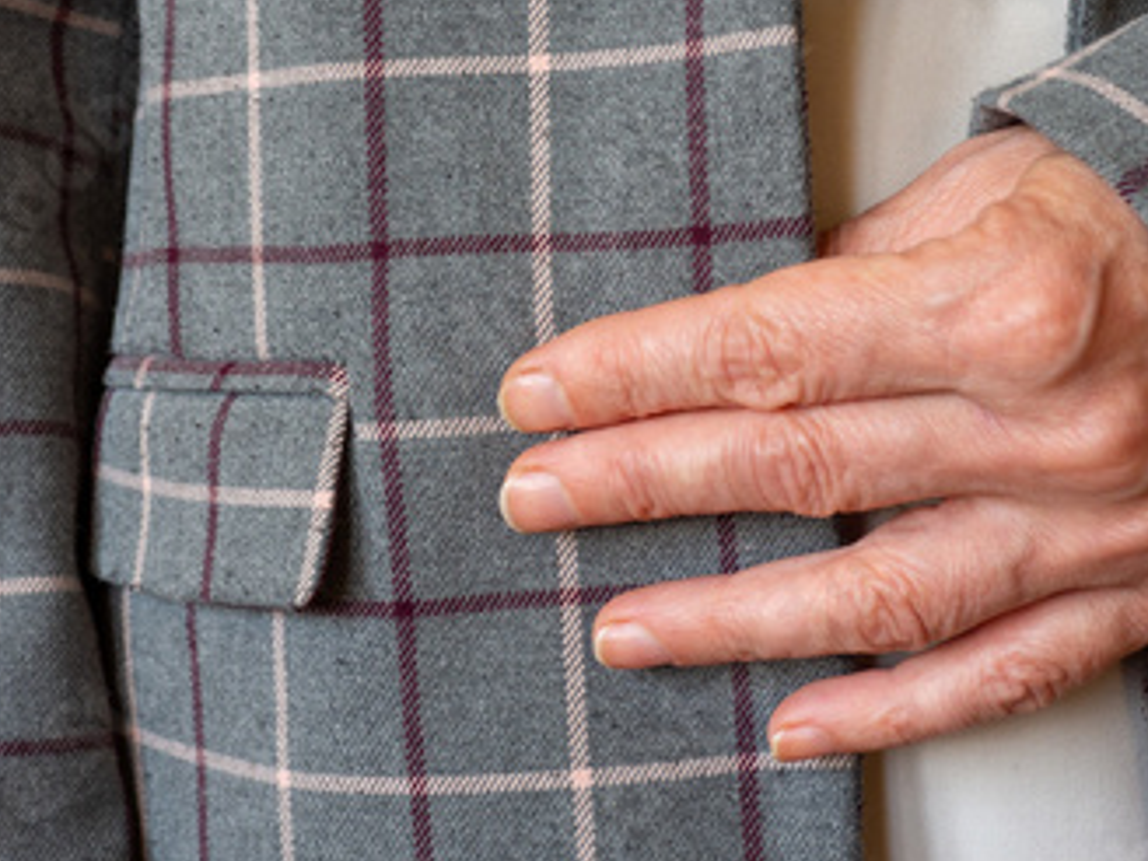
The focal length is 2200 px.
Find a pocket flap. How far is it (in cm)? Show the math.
Location: (218, 481)
Edge pixels: (92, 561), (344, 397)
Size in the image = √((344 − 92)² + (561 − 397)²) = 301 px
True size ≈ 5.6 cm
Depth = focal length × true size / size in the image = 2200 × 5.6 / 301 = 40.9 cm
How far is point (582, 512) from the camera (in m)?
0.39
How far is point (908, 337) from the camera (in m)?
0.38
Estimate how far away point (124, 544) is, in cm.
42.9
